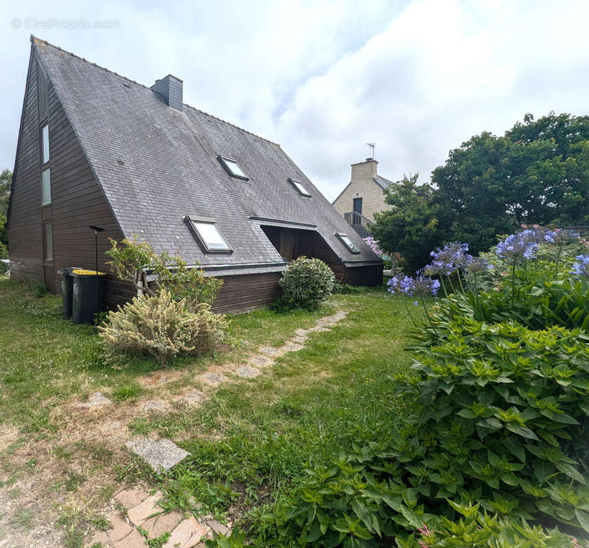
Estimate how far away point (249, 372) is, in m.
4.281
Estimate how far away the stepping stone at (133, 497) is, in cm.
206.8
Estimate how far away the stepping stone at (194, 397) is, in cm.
349.0
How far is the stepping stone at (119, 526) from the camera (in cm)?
182.8
